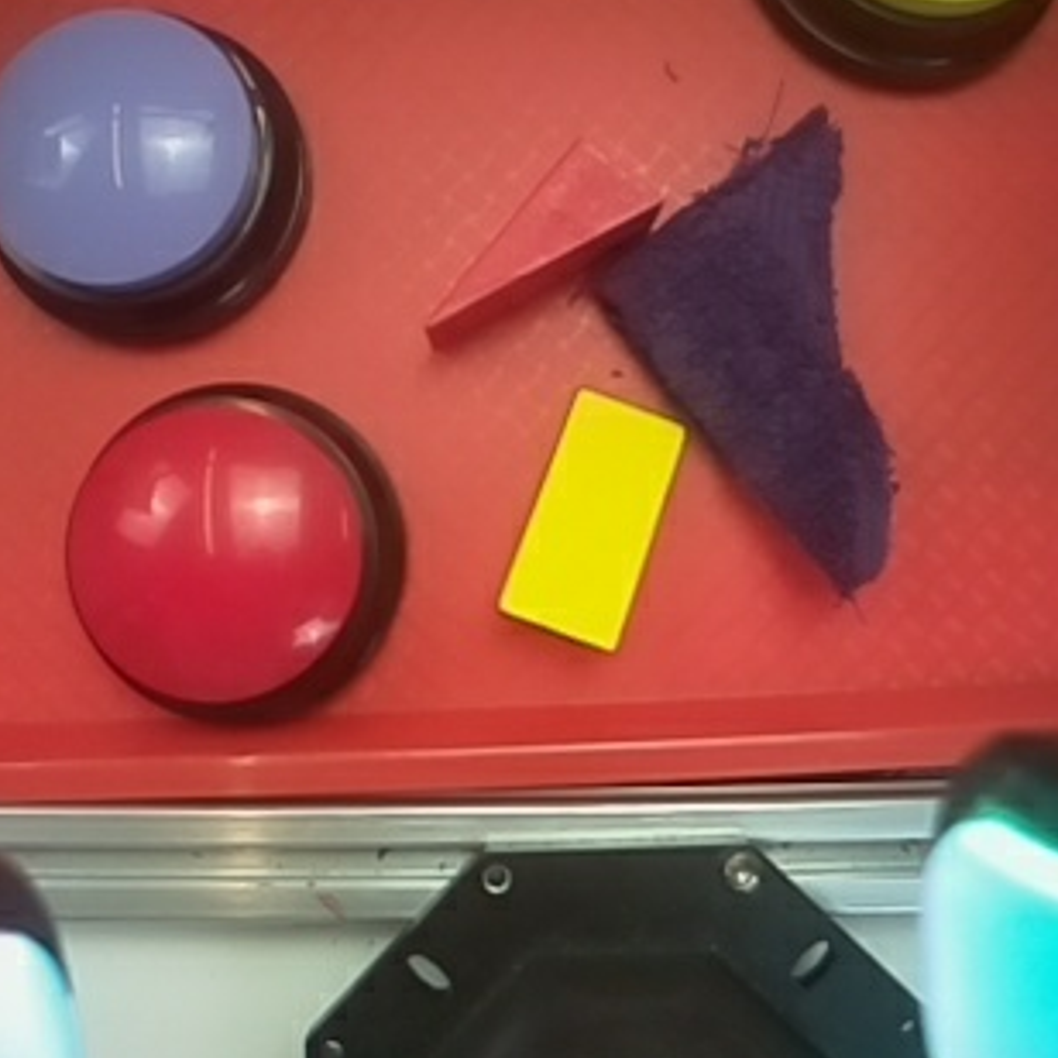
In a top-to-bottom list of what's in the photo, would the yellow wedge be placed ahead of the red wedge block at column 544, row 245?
No

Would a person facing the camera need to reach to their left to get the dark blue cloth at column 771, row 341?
Yes

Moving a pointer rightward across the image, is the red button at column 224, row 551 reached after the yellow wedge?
No

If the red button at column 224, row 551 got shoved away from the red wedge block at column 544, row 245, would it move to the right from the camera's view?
No

